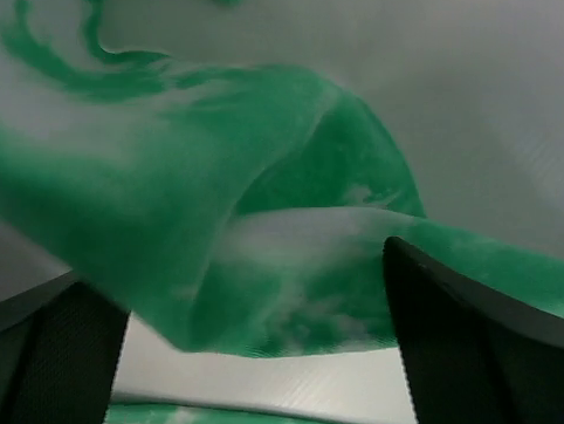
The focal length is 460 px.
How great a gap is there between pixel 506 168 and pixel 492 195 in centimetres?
1.5

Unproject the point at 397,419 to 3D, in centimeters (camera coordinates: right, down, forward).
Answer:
(7.5, 13.6, 30.9)

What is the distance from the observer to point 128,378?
28.4 cm

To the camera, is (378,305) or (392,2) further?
(392,2)

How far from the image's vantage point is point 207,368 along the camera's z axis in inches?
10.98

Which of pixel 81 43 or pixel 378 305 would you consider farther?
pixel 81 43

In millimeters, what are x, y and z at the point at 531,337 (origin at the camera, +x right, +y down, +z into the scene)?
(38, 19, 73)

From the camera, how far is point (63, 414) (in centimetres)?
9.4

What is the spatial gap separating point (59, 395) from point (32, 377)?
0.013 meters

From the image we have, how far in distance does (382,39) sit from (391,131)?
40 mm

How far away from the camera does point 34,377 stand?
82 mm

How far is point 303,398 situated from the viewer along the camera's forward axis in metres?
0.296

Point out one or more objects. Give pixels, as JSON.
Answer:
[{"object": "green fabric", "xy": [232, 199]}]

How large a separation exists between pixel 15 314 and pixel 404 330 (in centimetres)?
9.8

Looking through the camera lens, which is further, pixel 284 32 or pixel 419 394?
pixel 284 32

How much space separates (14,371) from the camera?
7.6cm

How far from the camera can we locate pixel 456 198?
218mm

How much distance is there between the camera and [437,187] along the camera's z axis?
0.215m
